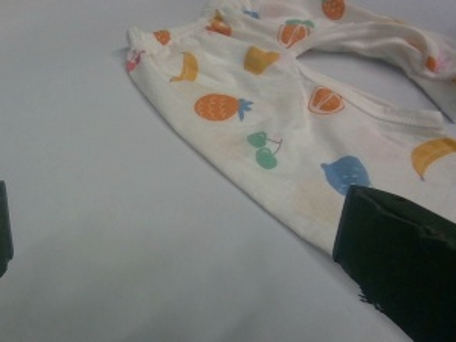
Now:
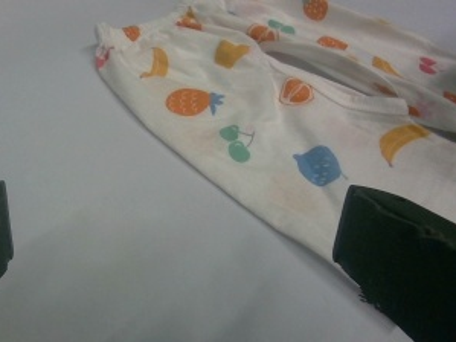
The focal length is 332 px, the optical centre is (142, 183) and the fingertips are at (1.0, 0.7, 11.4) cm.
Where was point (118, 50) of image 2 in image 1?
[149, 54]
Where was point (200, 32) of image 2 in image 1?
[229, 38]
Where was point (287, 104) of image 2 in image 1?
[316, 113]
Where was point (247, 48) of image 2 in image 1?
[277, 55]
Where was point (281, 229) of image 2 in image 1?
[306, 237]
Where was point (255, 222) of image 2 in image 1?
[280, 229]
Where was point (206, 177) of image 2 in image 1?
[233, 183]
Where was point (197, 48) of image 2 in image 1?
[226, 53]
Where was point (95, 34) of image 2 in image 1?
[127, 38]
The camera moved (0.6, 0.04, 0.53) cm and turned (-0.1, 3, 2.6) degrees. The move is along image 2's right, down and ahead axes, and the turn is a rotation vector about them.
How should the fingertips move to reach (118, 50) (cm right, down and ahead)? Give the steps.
In image 1: (149, 54)
Lens distortion: small
With the camera's turn undone = (149, 54) rotated by (0.1, -3, -2.6) degrees = (126, 53)
Parallax in x = 126 − 118 = 8 px, too small to triangulate
Depth ≈ 26.3 cm
Right of the camera = (x − centre x) × depth / focal length = (118 − 142) × 26.3 / 332 = -1.9 cm
Down from the camera = (y − centre y) × depth / focal length = (50 − 183) × 26.3 / 332 = -10.5 cm
From the fingertips = (right, down, depth) − fingertips = (-1.9, -10.5, 26.3) − (1.0, 0.7, 11.4) = (-2.9, -11.2, 14.9) cm
Is that point where the fingertips would close? no
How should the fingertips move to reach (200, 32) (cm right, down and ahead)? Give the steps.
In image 1: (229, 38)
Lens distortion: small
With the camera's turn undone = (229, 38) rotated by (0.1, -3, -2.6) degrees = (204, 36)
Parallax in x = 204 − 200 = 4 px, too small to triangulate
Depth ≈ 28.6 cm
Right of the camera = (x − centre x) × depth / focal length = (200 − 142) × 28.6 / 332 = 5.0 cm
Down from the camera = (y − centre y) × depth / focal length = (32 − 183) × 28.6 / 332 = -13.0 cm
From the fingertips = (right, down, depth) − fingertips = (5.0, -13.0, 28.6) − (1.0, 0.7, 11.4) = (4.0, -13.7, 17.2) cm
Is that point where the fingertips would close? no
